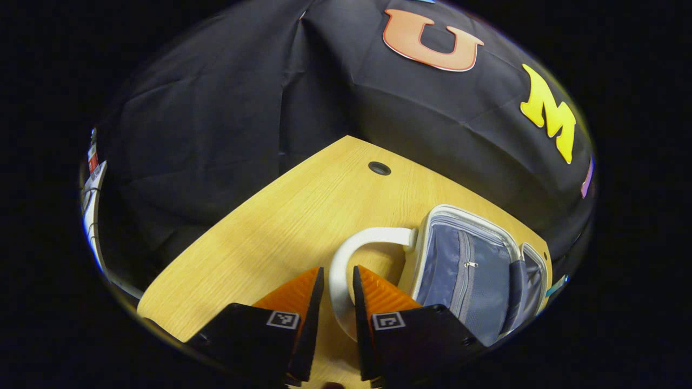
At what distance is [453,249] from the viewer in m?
0.160

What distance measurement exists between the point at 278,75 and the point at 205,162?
0.385m

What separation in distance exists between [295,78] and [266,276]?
56.9 cm

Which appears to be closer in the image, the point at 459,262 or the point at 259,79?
the point at 459,262

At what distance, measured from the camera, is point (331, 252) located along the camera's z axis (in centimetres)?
17.4

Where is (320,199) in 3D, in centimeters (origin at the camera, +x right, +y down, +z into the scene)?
(-3.4, 0.4, 23.5)

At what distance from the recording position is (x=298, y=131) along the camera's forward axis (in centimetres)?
51.0

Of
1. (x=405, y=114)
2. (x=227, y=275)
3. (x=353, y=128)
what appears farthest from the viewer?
(x=353, y=128)

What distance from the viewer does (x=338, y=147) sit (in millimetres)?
394

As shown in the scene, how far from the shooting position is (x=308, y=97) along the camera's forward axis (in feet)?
1.448

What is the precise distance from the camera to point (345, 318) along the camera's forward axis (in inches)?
3.51

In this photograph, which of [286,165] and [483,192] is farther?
[286,165]

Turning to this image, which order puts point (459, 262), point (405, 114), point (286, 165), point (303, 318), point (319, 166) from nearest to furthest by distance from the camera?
1. point (303, 318)
2. point (459, 262)
3. point (319, 166)
4. point (405, 114)
5. point (286, 165)

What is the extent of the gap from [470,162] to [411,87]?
27.7 cm

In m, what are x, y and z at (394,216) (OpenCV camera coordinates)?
(0.073, 0.034, 0.246)

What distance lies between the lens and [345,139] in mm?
449

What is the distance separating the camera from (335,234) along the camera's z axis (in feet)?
0.635

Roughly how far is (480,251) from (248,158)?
2.101 feet

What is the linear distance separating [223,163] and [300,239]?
47.8 cm

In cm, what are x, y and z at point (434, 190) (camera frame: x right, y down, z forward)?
(19.9, -1.4, 34.7)

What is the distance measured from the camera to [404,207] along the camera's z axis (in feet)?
0.887

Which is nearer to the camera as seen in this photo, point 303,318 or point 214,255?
point 303,318

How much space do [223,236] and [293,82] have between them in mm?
517
